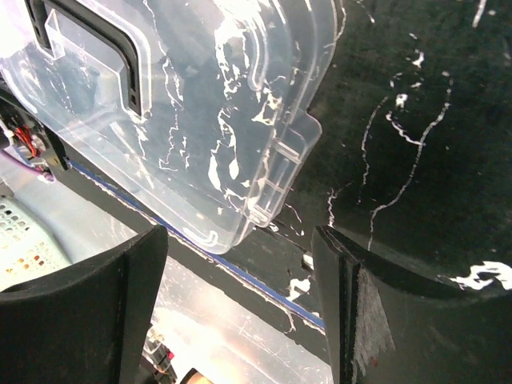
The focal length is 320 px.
1. Splitting the picture with one vertical line so the lid at <184, 96> and the black handle at <78, 14> land on different sides, which side gets the black handle at <78, 14>: left or right?
left
2. If a flashlight at the lid at <184, 96> were aimed straight at the black handle at <78, 14>, which way across the photo would its beam point, right or left?
left
